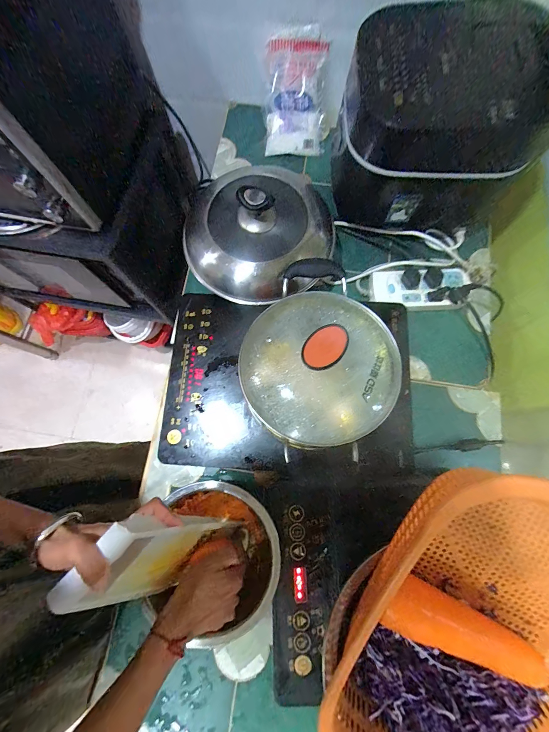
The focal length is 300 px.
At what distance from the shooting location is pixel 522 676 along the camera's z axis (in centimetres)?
28.9

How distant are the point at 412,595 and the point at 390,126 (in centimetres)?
63.1

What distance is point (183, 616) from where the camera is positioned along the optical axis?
1.135 feet

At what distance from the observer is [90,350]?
1.418 meters

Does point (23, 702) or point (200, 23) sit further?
point (200, 23)

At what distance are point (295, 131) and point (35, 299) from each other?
102.7cm

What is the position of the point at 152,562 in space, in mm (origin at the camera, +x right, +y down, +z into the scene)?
(-143, 229, 352)

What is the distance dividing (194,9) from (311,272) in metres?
0.454

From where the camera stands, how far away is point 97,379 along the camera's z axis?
1430mm

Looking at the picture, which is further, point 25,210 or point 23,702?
point 25,210

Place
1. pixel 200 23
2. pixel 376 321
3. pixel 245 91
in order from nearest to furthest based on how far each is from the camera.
1. pixel 376 321
2. pixel 200 23
3. pixel 245 91

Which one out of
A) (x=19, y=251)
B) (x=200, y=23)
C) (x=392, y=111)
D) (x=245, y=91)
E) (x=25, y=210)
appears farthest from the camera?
(x=245, y=91)

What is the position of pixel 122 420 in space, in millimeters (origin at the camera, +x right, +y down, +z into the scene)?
(-739, 265, 1465)

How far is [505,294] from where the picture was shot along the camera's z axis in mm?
654

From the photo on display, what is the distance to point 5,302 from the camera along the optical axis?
53.23 inches

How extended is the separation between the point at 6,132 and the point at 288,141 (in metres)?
0.480

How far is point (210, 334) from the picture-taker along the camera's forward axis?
544 millimetres

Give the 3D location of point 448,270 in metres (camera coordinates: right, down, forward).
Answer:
(0.324, -0.179, 0.563)

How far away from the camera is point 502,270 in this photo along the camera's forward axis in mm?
670

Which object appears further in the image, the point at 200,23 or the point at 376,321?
the point at 200,23

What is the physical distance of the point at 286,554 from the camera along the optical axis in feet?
1.420

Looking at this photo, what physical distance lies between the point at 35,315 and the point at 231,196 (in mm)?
1054

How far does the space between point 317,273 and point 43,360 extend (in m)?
1.571
